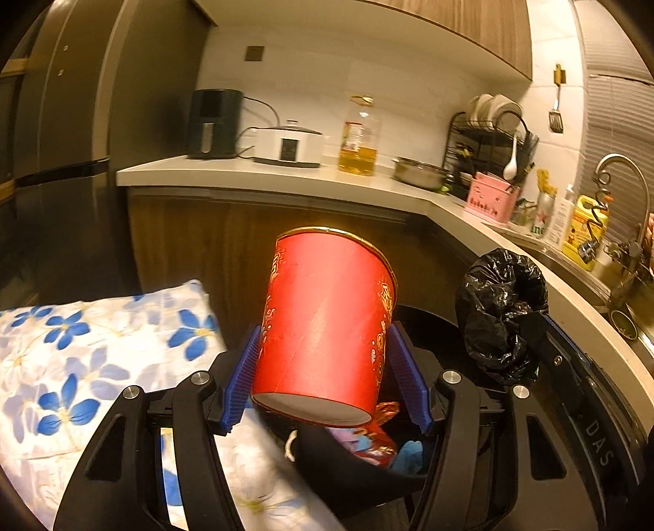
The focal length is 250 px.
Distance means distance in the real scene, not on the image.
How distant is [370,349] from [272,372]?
0.04 m

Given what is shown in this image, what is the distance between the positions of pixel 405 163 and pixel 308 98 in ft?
1.80

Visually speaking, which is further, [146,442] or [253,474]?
[253,474]

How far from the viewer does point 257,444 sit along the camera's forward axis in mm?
203

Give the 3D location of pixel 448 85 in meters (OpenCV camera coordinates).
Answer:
(0.656, -0.969, 0.963)

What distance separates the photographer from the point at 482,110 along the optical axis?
30.99 inches

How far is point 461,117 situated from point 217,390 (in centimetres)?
146.5

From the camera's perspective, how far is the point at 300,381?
3.20 inches

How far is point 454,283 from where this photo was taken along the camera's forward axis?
57.0 cm

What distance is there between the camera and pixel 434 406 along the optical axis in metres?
0.06

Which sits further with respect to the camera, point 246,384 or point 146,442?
point 246,384

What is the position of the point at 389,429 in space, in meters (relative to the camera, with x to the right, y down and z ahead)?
(0.112, 0.283, 0.366)

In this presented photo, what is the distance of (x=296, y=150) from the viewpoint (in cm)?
82.4

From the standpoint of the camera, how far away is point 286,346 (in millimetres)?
91

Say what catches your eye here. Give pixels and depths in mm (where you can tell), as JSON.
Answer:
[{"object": "red paper cup", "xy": [327, 327], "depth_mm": 96}, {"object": "blue-flower cloth", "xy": [82, 360]}, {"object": "open dark trash bin", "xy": [368, 486]}, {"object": "oil bottle", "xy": [360, 139], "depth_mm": 909}]

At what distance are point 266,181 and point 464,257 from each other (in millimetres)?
539

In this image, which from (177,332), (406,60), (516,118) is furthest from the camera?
(406,60)

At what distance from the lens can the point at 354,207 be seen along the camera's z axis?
70.8 centimetres
